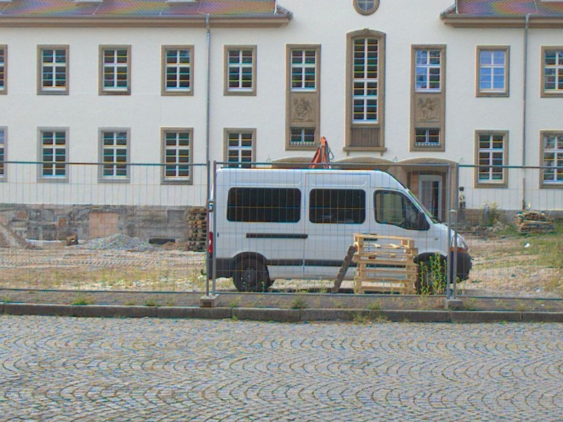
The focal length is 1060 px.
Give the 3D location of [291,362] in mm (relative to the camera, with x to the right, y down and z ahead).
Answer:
(99, 1362, 9967)

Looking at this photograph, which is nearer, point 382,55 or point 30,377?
point 30,377

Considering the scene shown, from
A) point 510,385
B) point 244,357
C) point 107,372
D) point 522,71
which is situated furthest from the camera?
point 522,71

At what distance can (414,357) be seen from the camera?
1046 cm

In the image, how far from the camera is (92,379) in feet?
29.8

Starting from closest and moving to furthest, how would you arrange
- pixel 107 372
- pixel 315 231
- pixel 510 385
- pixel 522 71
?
pixel 510 385 → pixel 107 372 → pixel 315 231 → pixel 522 71

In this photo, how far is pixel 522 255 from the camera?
29.8m

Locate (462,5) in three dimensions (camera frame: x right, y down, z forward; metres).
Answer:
(8.45, -9.12, 49.11)

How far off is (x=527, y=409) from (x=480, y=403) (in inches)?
15.5

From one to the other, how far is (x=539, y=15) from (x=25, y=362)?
41707 mm

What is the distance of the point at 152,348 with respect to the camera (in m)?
11.1

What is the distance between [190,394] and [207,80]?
42.1 meters

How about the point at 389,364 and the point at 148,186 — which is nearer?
the point at 389,364

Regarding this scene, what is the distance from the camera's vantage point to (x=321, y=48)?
49308mm

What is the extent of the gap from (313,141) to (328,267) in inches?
1139

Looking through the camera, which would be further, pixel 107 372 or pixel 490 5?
pixel 490 5

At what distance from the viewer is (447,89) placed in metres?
48.8

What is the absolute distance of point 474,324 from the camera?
562 inches

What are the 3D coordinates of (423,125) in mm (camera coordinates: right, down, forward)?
(6573, -3797, 48948)

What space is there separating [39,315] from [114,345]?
14.0 feet

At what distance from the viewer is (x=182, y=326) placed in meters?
13.4

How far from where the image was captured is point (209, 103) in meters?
49.7

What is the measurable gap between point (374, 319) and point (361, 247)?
234 inches
